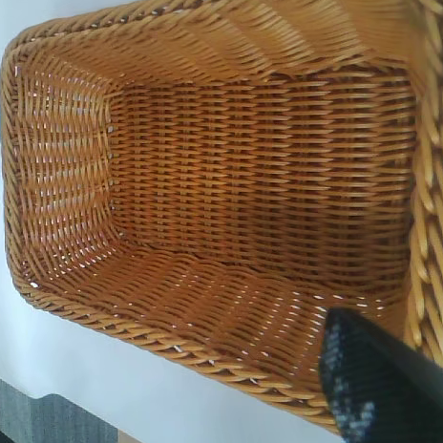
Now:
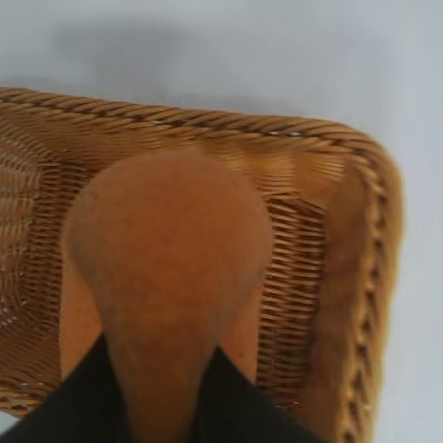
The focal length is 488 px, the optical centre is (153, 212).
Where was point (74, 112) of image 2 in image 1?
[100, 27]
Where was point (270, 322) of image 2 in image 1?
[359, 210]
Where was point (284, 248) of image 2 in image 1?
[366, 122]
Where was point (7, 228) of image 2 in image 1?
[89, 167]
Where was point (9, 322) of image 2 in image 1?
[108, 254]
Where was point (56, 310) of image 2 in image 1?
[147, 236]
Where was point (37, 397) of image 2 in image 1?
[126, 316]
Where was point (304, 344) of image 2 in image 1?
[401, 228]
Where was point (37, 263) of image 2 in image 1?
[123, 194]
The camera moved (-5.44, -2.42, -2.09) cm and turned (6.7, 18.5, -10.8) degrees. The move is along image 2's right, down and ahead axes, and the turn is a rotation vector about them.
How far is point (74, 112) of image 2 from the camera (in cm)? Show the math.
Same point in image 1: (100, 27)
Lens distortion: small
Without the rotation = (100, 27) rotated by (-6.7, -18.5, 10.8) degrees = (-31, 56)
Disparity in x = -31 − 74 = -105 px
Pixels from centre = -31 − 153 = -184 px
Depth = (focal length × move right − pixels from centre × move ahead) / disparity = (488 × (-5.44) − (-184) × (-2.09)) / (-105) = (-2654.72 − 384.56) / (-105) = -3039.28 / (-105) = 28.9 cm
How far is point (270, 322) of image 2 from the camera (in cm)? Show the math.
Same point in image 1: (359, 210)
Lens distortion: small
Without the rotation = (359, 210) rotated by (-6.7, -18.5, 10.8) degrees = (184, 287)
Disparity in x = 184 − 270 = -86 px
Pixels from centre = 184 − 153 = 31 px
Depth = (focal length × move right − pixels from centre × move ahead) / disparity = (488 × (-5.44) − 31 × (-2.09)) / (-86) = (-2654.72 − (-64.79)) / (-86) = -2589.93 / (-86) = 30.1 cm
